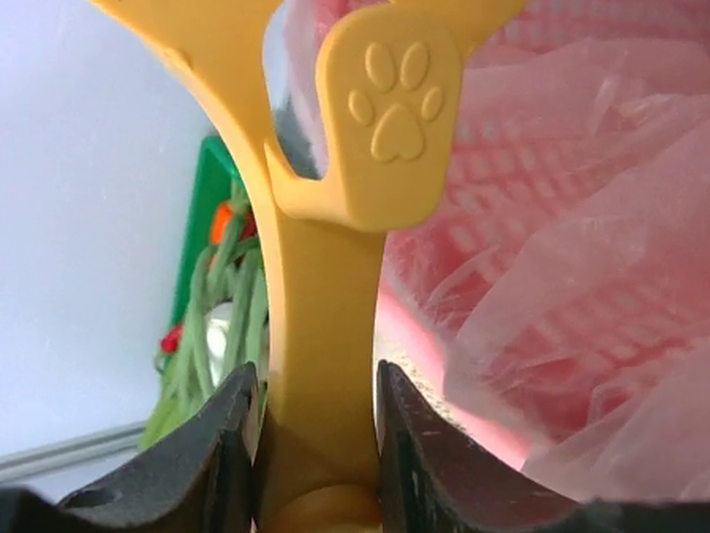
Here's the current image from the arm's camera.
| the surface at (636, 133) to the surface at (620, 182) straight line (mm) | 19 |
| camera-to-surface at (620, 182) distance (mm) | 155 |
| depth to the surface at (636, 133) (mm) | 165 |
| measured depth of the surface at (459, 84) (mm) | 93 |
